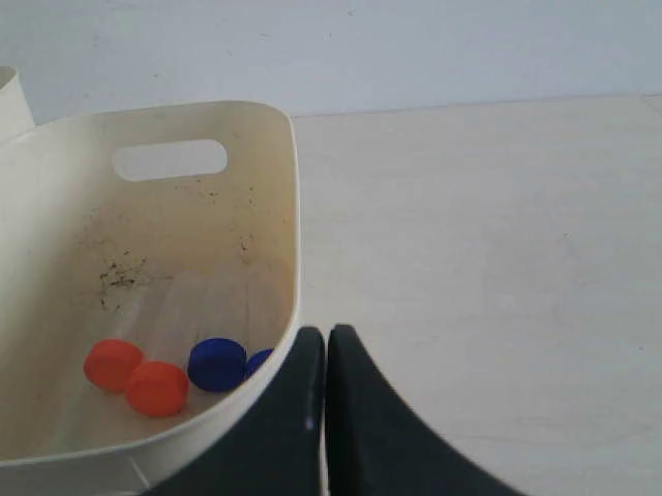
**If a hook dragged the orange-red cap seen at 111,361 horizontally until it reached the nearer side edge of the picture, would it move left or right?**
left

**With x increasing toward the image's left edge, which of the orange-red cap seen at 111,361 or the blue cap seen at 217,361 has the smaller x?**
the blue cap

